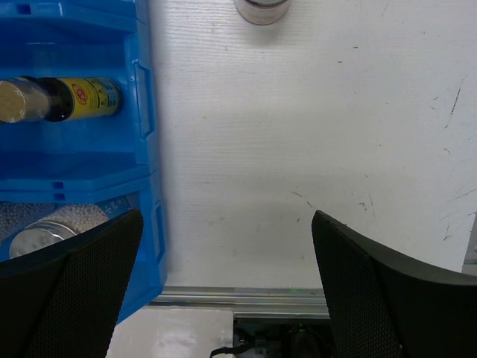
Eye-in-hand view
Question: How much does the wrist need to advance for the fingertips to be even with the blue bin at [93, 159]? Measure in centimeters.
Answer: Roughly 15 cm ahead of the tips.

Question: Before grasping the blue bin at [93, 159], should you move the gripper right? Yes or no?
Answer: no

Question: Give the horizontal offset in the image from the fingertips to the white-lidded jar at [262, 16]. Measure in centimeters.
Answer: Something like 3 cm right.

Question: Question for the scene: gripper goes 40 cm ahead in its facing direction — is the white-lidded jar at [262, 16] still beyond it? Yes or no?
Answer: no

